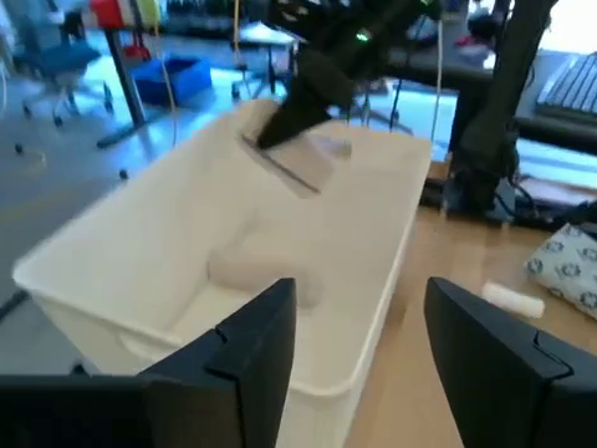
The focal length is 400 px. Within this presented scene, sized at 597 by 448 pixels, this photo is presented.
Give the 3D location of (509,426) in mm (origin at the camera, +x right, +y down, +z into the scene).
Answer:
(36, 34, 66)

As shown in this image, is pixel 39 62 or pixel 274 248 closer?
pixel 274 248

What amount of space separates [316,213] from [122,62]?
2.690m

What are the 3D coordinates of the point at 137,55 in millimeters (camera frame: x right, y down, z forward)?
(-1384, -1451, 3517)

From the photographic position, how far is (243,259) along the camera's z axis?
23.21 inches

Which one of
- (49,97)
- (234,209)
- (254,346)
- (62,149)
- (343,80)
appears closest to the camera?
(254,346)

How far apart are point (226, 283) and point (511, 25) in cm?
54.2

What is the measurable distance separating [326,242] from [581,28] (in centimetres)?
313.8

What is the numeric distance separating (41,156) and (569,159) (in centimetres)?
297.9

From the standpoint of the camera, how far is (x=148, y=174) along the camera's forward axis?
1.519ft

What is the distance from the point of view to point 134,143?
283.7 cm

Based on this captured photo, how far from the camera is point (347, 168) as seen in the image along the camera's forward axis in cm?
56.6

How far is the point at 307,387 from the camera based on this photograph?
249 millimetres

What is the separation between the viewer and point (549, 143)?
873 mm

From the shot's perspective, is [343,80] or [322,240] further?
[322,240]

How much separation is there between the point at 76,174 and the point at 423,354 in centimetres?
258.4

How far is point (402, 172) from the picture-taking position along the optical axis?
21.08 inches

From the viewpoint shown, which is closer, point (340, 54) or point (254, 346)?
point (254, 346)

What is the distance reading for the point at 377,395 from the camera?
1.543 feet

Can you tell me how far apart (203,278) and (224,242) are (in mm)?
67

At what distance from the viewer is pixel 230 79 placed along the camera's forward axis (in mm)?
3640

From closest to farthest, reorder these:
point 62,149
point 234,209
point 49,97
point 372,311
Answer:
point 372,311, point 234,209, point 62,149, point 49,97

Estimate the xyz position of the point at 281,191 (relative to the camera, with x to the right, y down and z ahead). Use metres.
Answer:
(-0.026, -0.051, 0.633)
